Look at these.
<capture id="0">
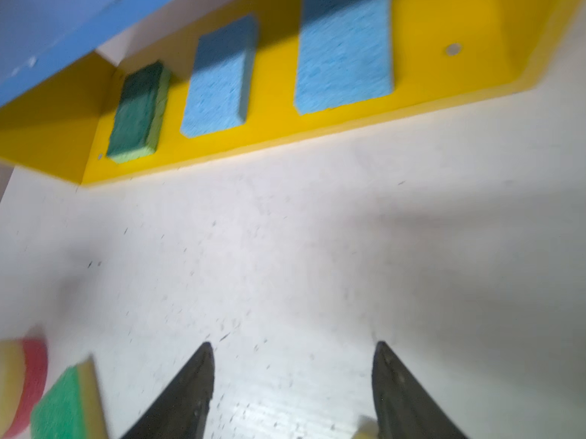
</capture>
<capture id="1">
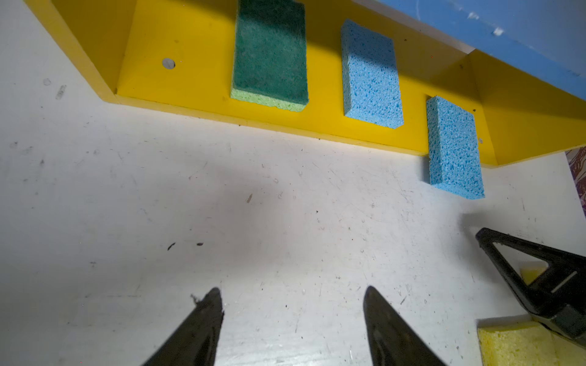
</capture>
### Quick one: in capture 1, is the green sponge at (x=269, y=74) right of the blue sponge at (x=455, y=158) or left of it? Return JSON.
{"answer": "left"}

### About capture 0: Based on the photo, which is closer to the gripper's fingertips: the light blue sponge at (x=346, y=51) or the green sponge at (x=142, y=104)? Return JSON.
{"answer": "light blue sponge"}

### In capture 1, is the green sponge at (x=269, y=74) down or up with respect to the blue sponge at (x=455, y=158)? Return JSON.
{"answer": "up"}

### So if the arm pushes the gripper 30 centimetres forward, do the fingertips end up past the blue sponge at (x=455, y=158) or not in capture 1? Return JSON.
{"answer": true}

